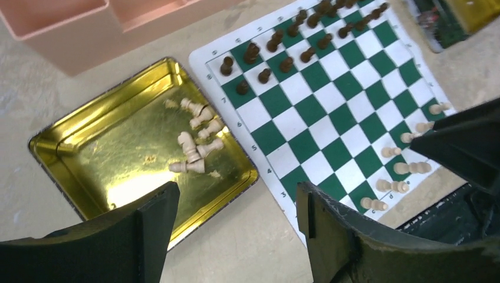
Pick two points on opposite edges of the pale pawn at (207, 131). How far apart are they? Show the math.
Real span ≈ 3.2 cm
Edges: (201, 138), (220, 121)
Apparent span = sqrt((220 - 201)^2 + (138 - 121)^2) = 25 px
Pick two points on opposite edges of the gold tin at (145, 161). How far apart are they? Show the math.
Real span ≈ 17.2 cm
Edges: (97, 97), (196, 228)
Apparent span = sqrt((196 - 97)^2 + (228 - 97)^2) = 164 px
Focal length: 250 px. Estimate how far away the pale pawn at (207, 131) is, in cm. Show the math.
Distance from the camera = focal length * real span / apparent span = 250 * 3.2 / 25 = 32.0 cm
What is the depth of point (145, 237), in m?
0.10
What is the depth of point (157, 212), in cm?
10.8
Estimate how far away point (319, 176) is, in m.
0.35
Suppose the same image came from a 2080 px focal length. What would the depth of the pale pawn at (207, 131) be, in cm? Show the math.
Distance from the camera = focal length * real span / apparent span = 2080 * 3.2 / 25 = 266.2 cm
